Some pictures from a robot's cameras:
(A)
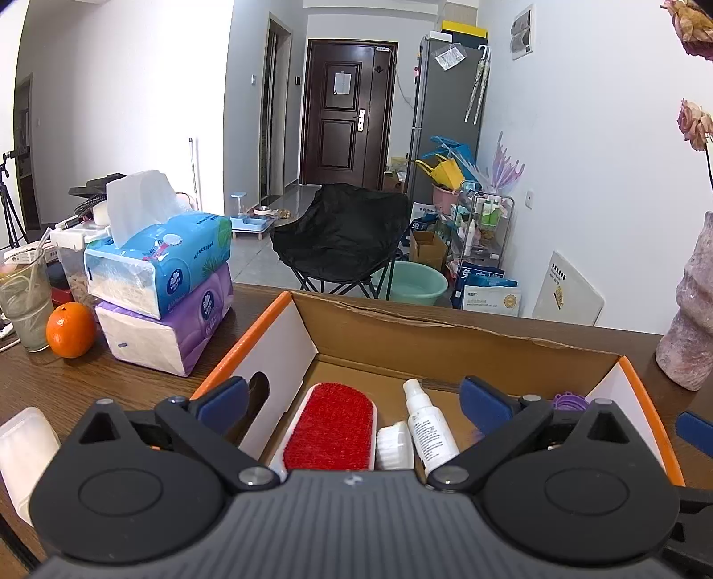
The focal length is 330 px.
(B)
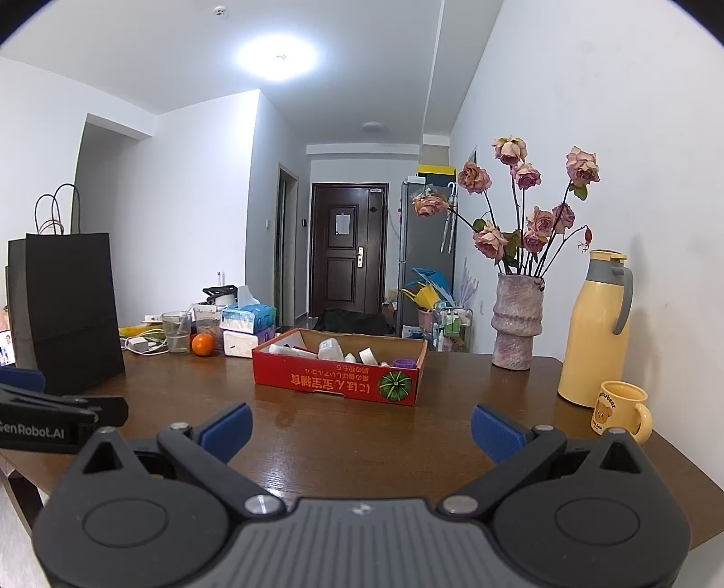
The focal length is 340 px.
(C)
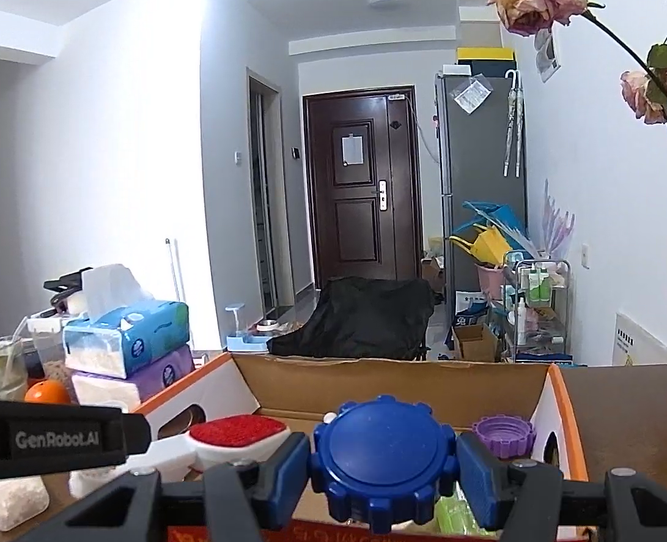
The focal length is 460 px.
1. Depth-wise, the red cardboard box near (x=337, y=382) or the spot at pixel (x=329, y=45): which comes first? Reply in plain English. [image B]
In the depth comparison of the red cardboard box near (x=337, y=382) and the spot at pixel (x=329, y=45), the closer one is the red cardboard box near (x=337, y=382).
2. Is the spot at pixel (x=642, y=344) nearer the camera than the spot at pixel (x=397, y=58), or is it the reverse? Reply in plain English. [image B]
Checking the spot at pixel (x=642, y=344) against the spot at pixel (x=397, y=58), the one with less depth is the spot at pixel (x=642, y=344).
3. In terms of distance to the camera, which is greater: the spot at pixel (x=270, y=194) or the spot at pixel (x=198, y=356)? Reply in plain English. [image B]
Of the spot at pixel (x=270, y=194) and the spot at pixel (x=198, y=356), the more remote from the camera is the spot at pixel (x=270, y=194).
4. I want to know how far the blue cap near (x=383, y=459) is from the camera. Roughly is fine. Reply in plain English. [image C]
From where the picture was taken, the blue cap near (x=383, y=459) is about 13 centimetres away.
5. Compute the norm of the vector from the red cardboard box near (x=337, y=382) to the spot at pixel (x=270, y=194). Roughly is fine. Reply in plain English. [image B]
A string stretched from the red cardboard box near (x=337, y=382) to the spot at pixel (x=270, y=194) would measure 341 centimetres.
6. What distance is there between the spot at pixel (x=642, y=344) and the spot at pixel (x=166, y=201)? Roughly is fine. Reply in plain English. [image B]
Going straight from the spot at pixel (x=642, y=344) to the spot at pixel (x=166, y=201) covers 386 centimetres.
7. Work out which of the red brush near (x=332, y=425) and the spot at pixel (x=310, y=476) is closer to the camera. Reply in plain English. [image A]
Comparing the red brush near (x=332, y=425) and the spot at pixel (x=310, y=476), the smaller distance from the camera belongs to the spot at pixel (x=310, y=476).
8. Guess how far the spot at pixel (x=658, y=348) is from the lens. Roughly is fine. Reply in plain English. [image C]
The spot at pixel (x=658, y=348) lies at roughly 96 centimetres from the camera.
